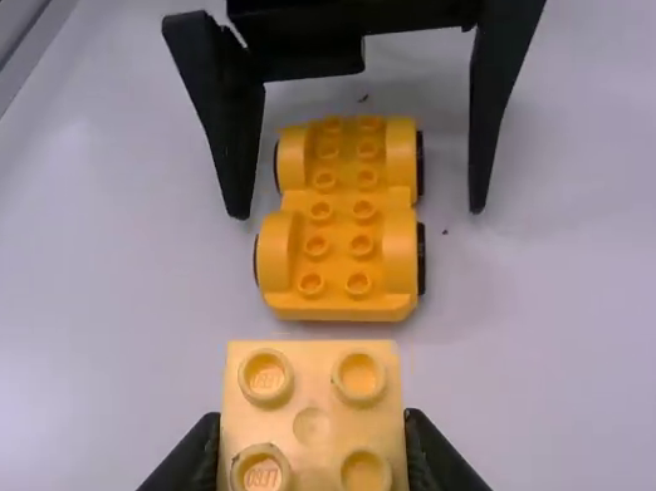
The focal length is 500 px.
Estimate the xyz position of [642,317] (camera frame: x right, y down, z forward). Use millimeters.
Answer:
(107, 24, 169)

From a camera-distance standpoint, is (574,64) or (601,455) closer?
(601,455)

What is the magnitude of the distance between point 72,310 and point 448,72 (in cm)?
21.6

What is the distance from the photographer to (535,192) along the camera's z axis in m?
0.206

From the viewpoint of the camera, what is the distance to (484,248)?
0.637ft

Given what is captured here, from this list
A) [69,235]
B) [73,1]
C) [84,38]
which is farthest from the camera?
[73,1]

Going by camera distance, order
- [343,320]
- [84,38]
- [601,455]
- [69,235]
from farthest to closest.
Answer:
[84,38] → [69,235] → [343,320] → [601,455]

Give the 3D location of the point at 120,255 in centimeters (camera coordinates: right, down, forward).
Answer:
(-9.6, 0.5, 22.3)

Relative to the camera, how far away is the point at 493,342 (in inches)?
6.76

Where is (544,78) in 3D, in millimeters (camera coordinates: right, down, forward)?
(106, -81, 245)

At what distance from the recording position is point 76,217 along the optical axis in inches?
9.52

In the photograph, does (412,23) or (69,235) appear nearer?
(412,23)

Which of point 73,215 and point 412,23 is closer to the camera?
point 412,23

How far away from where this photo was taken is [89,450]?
0.171m

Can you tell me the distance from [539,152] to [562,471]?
132 millimetres

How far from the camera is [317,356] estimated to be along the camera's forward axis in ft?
0.313

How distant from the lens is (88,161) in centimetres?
26.6

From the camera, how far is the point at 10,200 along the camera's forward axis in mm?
259

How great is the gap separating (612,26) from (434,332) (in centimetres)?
19.8

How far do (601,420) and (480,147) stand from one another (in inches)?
3.82

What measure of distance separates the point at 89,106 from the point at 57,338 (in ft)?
0.523

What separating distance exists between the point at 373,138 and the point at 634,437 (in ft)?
0.458

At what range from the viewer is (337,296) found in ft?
0.555
